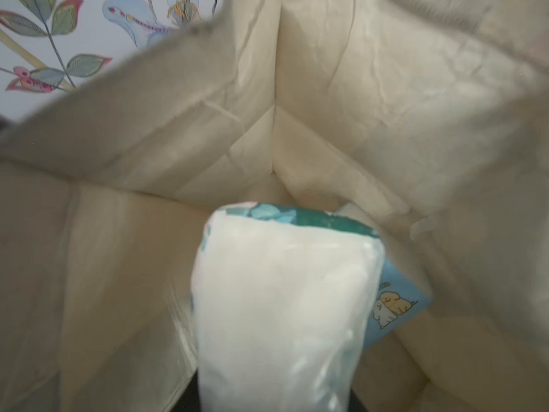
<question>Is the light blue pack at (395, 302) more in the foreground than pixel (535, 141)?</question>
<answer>no</answer>
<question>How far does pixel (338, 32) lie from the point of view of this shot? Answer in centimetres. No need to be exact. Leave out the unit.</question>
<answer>12</answer>
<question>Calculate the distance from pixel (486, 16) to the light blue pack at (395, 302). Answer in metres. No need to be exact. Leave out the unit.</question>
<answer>0.18</answer>
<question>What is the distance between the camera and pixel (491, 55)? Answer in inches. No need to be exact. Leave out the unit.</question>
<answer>4</answer>
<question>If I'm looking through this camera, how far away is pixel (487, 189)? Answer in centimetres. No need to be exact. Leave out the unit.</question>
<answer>14</answer>
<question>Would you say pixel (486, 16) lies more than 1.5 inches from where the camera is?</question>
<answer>yes</answer>
